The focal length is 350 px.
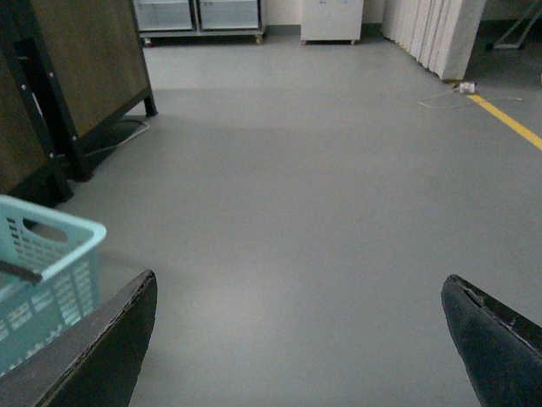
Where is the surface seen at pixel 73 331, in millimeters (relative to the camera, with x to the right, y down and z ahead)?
(-41, 27, 71)

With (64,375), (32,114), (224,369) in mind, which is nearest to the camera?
(64,375)

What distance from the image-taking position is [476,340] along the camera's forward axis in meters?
0.09

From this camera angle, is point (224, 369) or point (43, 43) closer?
point (224, 369)

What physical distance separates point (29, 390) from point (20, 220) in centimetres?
70.4

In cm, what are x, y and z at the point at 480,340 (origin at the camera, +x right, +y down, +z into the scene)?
(5.1, 3.3, 8.3)

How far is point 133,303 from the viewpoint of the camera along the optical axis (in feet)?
0.27

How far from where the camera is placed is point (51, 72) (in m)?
1.03

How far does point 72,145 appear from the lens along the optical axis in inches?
44.56

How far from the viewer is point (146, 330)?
90 mm

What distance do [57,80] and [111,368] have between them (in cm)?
123.1

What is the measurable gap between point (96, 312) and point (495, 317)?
0.298ft

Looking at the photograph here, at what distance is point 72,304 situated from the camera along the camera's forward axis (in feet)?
1.78

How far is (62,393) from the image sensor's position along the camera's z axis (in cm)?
6.1

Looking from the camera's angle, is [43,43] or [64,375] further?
[43,43]

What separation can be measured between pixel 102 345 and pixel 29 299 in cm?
51.7

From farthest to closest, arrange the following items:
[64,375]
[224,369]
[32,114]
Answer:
[32,114] > [224,369] > [64,375]

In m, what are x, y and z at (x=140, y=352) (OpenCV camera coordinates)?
(-0.033, 0.038, 0.088)

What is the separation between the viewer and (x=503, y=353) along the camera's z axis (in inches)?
3.02

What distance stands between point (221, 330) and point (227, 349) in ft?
0.15

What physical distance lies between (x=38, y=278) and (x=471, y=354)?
54.0cm

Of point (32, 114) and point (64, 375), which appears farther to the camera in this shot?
point (32, 114)

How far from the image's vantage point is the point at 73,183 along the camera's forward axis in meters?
1.22
